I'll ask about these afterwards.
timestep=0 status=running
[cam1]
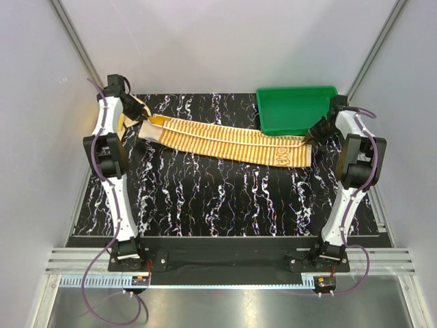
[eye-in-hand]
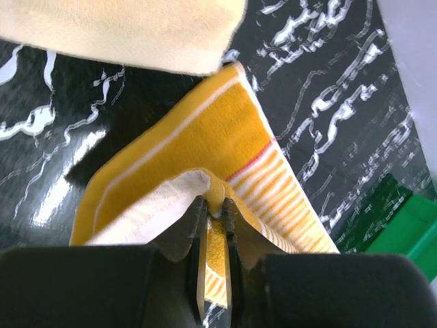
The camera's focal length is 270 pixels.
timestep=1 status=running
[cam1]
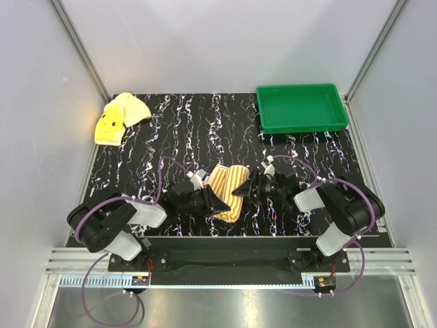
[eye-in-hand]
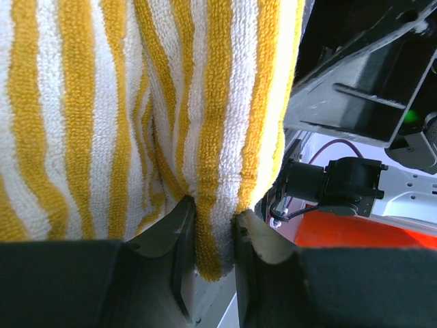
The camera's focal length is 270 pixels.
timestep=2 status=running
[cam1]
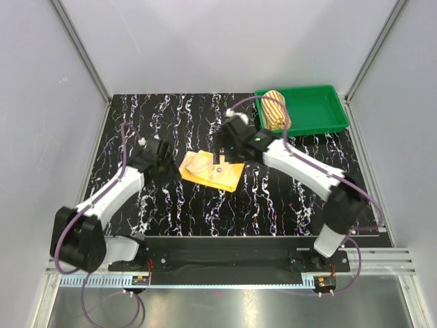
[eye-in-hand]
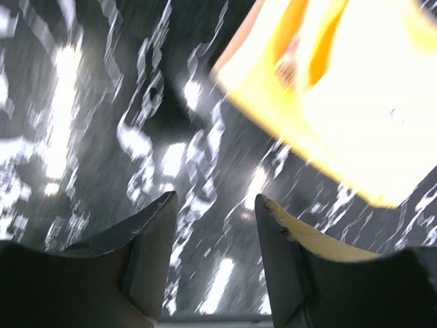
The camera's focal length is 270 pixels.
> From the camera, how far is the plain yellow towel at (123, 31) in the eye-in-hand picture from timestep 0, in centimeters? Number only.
15
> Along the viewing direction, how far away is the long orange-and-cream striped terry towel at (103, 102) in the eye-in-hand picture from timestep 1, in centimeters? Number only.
11
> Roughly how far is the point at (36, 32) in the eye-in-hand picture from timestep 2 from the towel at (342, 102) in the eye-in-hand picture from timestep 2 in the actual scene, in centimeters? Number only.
22
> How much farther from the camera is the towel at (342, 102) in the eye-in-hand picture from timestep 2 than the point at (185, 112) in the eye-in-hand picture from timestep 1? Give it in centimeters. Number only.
10
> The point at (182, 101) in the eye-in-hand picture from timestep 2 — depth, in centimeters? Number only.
20
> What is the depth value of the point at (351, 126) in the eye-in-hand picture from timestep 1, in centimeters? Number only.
15
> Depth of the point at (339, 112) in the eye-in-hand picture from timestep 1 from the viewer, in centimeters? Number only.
15
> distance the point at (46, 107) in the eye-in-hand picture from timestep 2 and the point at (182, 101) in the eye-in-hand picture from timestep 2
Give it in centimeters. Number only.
9
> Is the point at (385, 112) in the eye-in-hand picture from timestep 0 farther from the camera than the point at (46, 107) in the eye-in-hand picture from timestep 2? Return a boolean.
true
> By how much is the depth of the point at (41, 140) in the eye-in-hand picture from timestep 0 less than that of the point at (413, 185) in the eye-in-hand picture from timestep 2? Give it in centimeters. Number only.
12
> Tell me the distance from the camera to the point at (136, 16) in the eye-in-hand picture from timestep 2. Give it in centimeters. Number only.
17
